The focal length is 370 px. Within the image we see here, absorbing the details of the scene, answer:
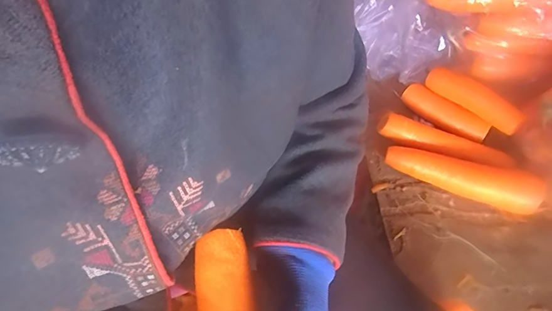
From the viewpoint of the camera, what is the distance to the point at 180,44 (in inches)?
7.46

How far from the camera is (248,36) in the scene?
212 mm

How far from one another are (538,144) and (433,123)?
0.155m

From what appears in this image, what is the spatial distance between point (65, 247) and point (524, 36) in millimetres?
621

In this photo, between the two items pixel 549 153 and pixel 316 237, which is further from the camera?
pixel 549 153

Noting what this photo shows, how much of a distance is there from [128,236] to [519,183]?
535 millimetres

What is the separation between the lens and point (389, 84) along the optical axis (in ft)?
2.192

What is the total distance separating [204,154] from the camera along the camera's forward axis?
0.213m

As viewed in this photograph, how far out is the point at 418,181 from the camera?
22.88 inches

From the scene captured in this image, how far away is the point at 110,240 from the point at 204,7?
14.3cm

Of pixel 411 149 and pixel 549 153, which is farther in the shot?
pixel 411 149

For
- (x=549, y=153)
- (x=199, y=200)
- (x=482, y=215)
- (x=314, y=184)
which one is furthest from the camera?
(x=482, y=215)

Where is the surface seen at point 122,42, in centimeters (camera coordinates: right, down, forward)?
(-7.7, -5.6, 18.4)

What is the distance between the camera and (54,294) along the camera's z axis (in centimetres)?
21.9

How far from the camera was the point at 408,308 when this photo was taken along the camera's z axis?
15.25 inches

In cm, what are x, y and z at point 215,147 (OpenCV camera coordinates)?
(-3.5, -0.5, 21.4)

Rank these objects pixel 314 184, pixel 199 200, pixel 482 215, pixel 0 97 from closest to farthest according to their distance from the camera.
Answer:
1. pixel 0 97
2. pixel 199 200
3. pixel 314 184
4. pixel 482 215

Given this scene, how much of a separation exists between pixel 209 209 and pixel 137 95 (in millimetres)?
93

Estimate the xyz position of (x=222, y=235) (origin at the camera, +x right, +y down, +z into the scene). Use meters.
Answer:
(-0.041, 0.061, 0.280)

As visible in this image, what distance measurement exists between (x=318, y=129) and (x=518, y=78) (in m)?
0.461

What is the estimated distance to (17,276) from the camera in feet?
0.665

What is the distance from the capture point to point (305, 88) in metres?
0.255

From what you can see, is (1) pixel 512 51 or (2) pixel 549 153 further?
(1) pixel 512 51
